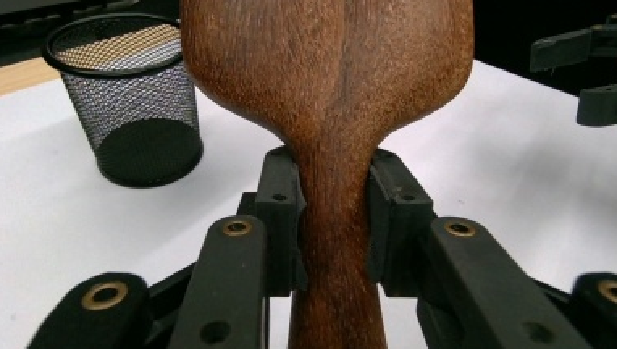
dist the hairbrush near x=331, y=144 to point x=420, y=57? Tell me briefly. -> Estimated: 0.031 metres.
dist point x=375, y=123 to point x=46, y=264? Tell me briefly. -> Estimated: 0.229 metres.
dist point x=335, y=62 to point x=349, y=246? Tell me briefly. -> Estimated: 0.045 metres.
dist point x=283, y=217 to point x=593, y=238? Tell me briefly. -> Estimated: 0.312 metres.
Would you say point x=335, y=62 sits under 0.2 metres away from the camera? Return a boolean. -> true
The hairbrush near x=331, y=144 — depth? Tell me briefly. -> 0.086 metres.
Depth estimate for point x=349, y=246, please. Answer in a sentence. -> The depth is 0.084 metres.
